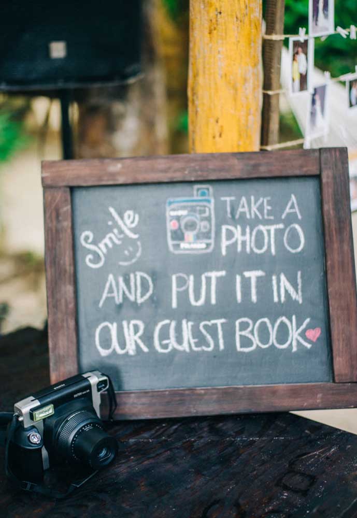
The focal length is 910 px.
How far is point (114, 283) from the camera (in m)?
1.472
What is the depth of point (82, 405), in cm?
138.4
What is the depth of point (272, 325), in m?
1.477
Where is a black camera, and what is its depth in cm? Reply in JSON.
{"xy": [61, 428], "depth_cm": 133.9}
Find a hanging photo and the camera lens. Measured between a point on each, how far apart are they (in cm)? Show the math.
Hanging photo: pixel (300, 64), depth: about 168.1 cm
Camera lens: pixel (86, 440), depth: about 133.0 cm
Gap across the image: about 72.5 cm
Depth gap = 168.1 - 133.0 = 35.1 cm
Distance = sqrt(gap across the image^2 + depth gap^2) = sqrt(72.5^2 + 35.1^2) = 80.5 cm
